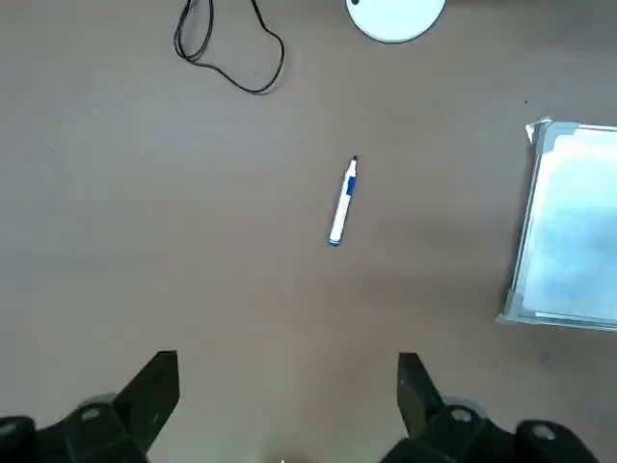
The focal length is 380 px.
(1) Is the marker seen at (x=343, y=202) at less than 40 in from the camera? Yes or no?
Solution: Yes.
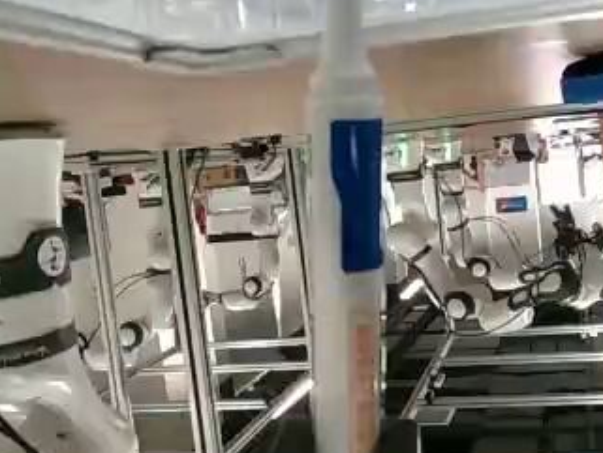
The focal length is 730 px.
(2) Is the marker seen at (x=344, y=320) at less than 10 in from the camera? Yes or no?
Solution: Yes.
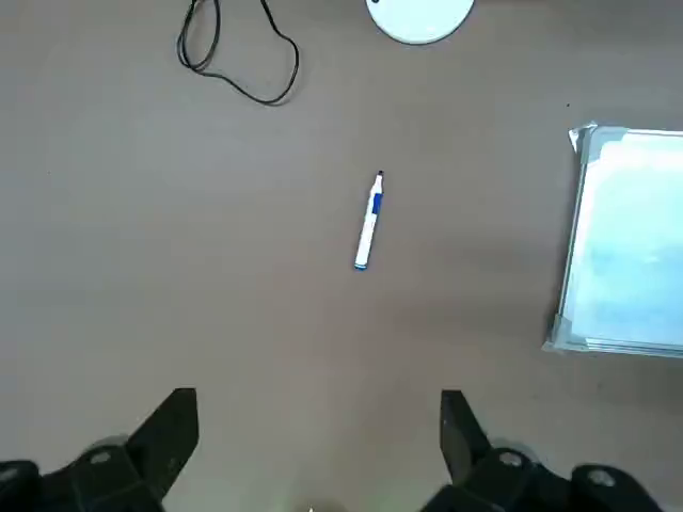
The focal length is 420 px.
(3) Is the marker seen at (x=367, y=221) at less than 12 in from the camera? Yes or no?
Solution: No.
